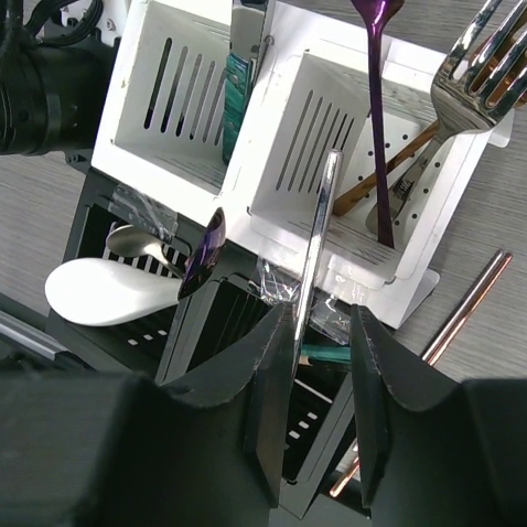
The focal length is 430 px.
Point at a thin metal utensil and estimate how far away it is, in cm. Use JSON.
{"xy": [466, 107], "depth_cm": 14.9}
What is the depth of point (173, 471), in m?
0.05
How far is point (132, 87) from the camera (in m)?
0.22
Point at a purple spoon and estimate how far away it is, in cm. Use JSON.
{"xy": [202, 261], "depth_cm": 16.4}
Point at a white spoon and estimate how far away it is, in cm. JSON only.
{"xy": [92, 291], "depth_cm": 24.5}
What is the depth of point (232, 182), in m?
0.20
